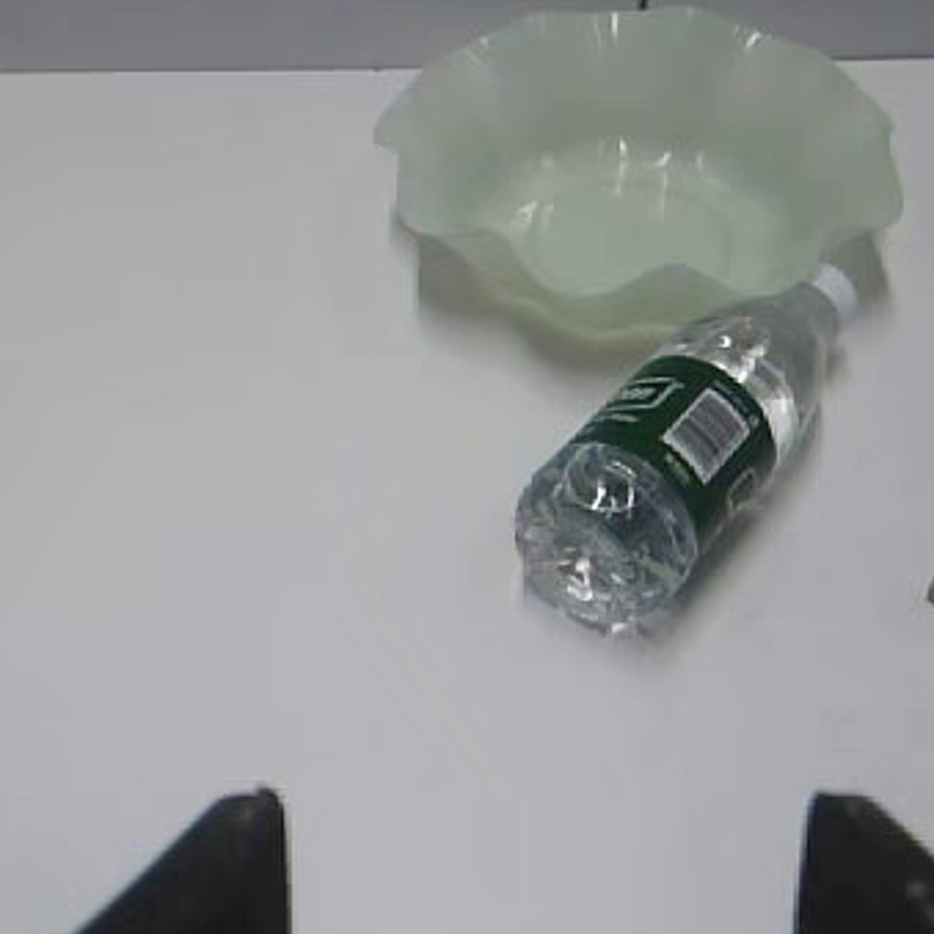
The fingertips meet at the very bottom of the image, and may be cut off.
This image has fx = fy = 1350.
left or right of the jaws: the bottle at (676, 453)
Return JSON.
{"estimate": "right"}
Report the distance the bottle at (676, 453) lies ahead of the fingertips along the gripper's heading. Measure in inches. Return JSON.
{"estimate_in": 11.9}
